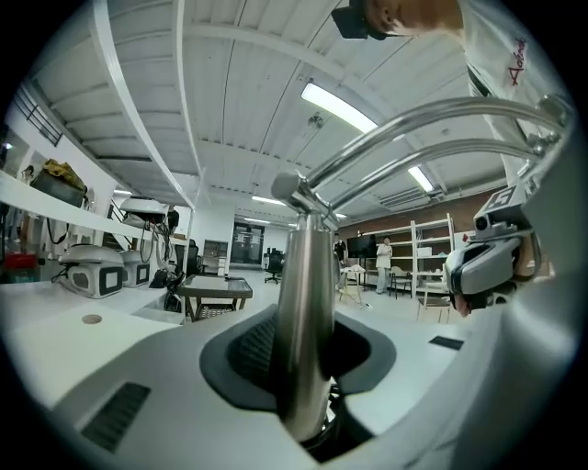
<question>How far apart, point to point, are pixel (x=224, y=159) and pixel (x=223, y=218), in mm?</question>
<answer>2375 millimeters</answer>
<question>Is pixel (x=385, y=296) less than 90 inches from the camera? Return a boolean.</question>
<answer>false</answer>
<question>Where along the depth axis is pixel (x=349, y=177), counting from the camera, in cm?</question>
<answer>304.3 centimeters</answer>
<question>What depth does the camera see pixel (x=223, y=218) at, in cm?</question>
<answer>445.1 centimeters</answer>
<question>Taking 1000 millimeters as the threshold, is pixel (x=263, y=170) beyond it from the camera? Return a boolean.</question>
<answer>true</answer>
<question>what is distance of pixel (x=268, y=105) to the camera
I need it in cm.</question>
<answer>143.4 centimeters</answer>
